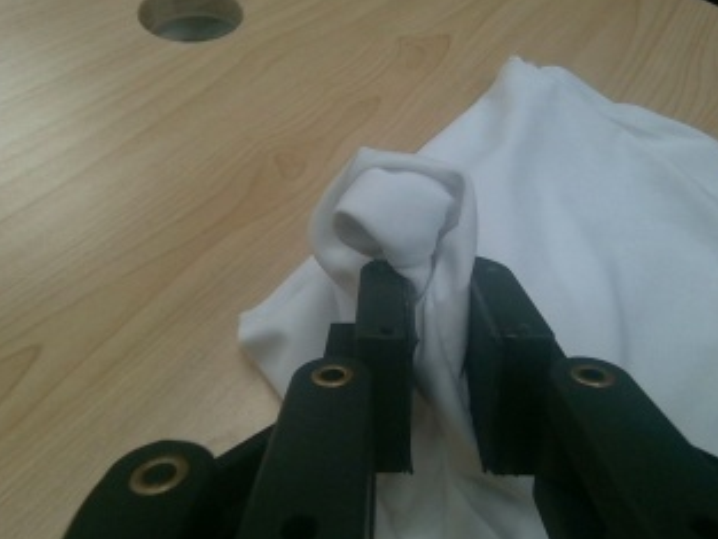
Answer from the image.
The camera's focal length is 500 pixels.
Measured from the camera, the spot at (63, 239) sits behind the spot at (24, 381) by 3cm.
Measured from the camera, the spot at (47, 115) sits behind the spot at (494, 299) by 12cm.
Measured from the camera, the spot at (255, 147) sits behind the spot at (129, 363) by 5cm.
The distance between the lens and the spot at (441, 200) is 11cm.
